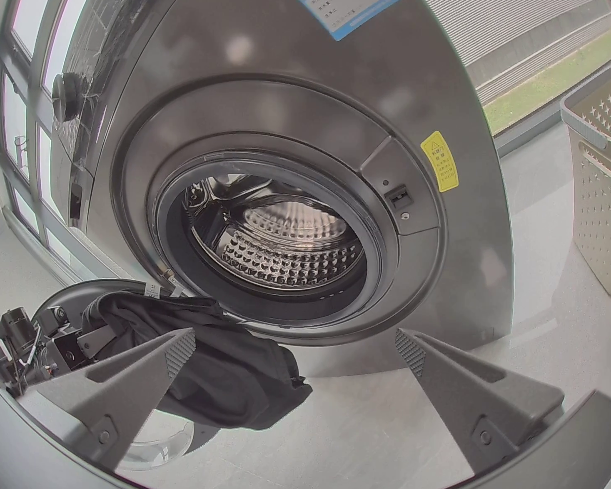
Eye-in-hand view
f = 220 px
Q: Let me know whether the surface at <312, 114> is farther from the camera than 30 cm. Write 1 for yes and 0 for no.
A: 0
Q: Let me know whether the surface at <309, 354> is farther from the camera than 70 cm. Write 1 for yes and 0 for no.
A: 0
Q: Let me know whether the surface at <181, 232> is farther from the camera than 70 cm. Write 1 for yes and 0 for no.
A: 0
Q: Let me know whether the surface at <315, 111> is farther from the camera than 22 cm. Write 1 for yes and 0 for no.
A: 0
